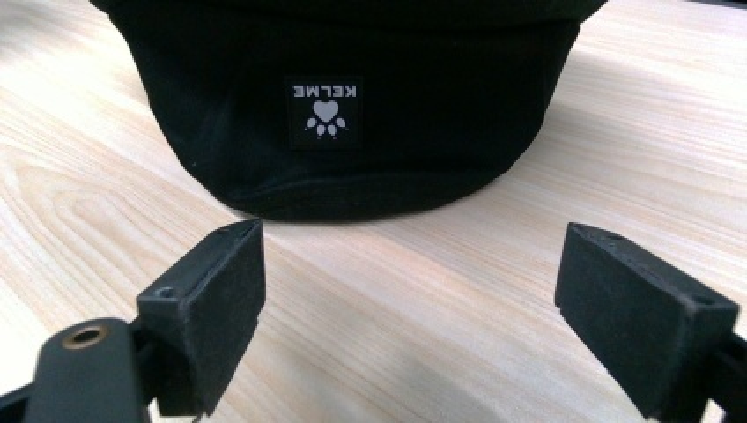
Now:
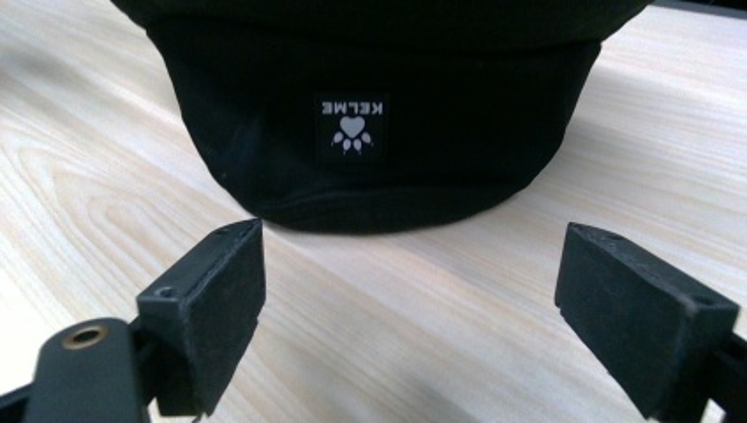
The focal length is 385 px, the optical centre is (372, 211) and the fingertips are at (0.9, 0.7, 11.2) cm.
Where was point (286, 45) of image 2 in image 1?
[251, 24]
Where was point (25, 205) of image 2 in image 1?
out of view
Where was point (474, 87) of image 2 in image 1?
[450, 67]
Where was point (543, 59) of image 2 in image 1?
[519, 38]
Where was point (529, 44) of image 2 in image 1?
[504, 22]
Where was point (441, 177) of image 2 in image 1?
[419, 162]
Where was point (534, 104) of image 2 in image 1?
[512, 86]
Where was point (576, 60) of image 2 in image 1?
[554, 41]
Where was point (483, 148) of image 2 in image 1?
[461, 132]
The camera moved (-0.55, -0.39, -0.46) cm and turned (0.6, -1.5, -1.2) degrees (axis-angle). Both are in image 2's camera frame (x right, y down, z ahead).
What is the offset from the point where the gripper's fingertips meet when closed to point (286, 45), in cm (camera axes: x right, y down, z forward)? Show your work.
Match in image 1: (251, 24)
Lens distortion: small
Corrected for the turn = (251, 24) rotated by (-0.6, 1.5, 1.2) degrees = (266, 28)
Parallax in x = 266 - 286 = -20 px
Pixels from centre = 266 - 372 = -106 px
Depth = (focal length * move right - pixels from centre * move ahead) / parallax = (385 * (-0.55) - (-106) * (-0.46)) / (-20) = (-211.75 - 48.76) / (-20) = -260.51 / (-20) = 13.0 cm
Right of the camera = (x - centre x) * depth / focal length = (286 - 372) * 13.0 / 385 = -2.9 cm
Down from the camera = (y - centre y) * depth / focal length = (45 - 211) * 13.0 / 385 = -5.6 cm
From the fingertips = (right, down, depth) - fingertips = (-2.9, -5.6, 13.0) - (0.9, 0.7, 11.2) = (-3.8, -6.3, 1.8) cm
Would the fingertips close on that exact spot? no
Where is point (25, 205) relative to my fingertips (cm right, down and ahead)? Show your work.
Match in image 1: out of view, so can't triangulate
Depth ≈ 19.9 cm
Right of the camera ≈ -18.2 cm
Down from the camera ≈ -0.3 cm
From the fingertips = (right, down, depth) - fingertips = (-18.2, -0.3, 19.9) - (0.9, 0.7, 11.2) = (-19.1, -1.0, 8.7) cm
Would the fingertips close on that exact spot? no
